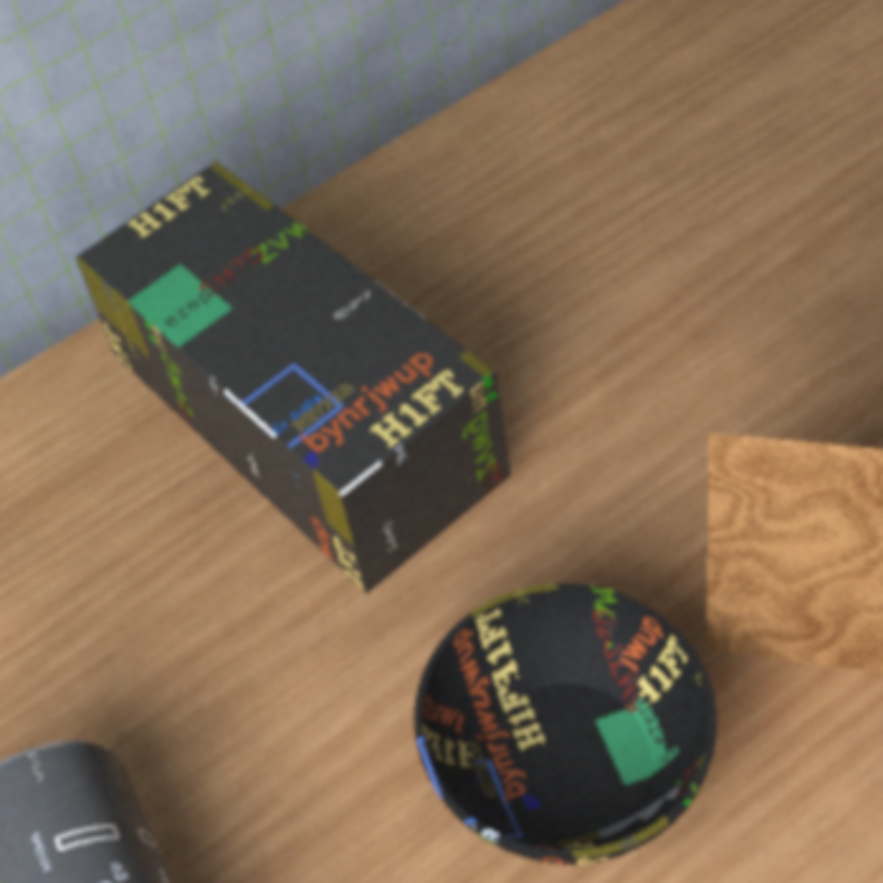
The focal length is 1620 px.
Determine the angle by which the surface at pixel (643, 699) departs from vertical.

45°

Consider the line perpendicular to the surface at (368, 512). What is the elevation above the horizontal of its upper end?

0°

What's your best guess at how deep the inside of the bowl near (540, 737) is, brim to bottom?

4 centimeters

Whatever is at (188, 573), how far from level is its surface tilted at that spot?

0°

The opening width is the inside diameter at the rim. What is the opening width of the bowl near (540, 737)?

11 centimeters

